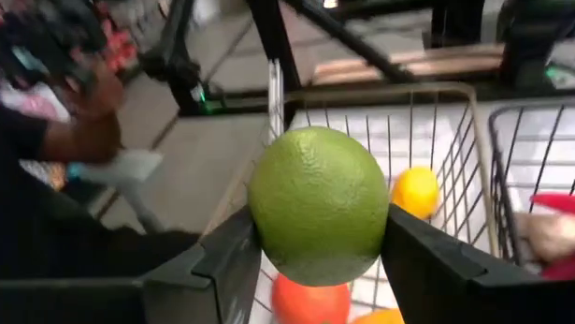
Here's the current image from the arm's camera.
[request] How much farther off is the surface at (489,102) than the surface at (343,313)? Tell me briefly.
[reply] Estimated 23.4 cm.
[request] Which has the lower depth value, the surface at (304,243) or the surface at (169,289)? Tell me briefly.
[reply] Looks like the surface at (169,289).
[request] please estimate depth for the surface at (493,100)
Tell me briefly.
[reply] Around 49.6 cm.
[request] Along the camera's optical axis, how much farther is the surface at (33,83) than the surface at (268,314)? Tell me briefly.
[reply] That's about 8.8 cm.
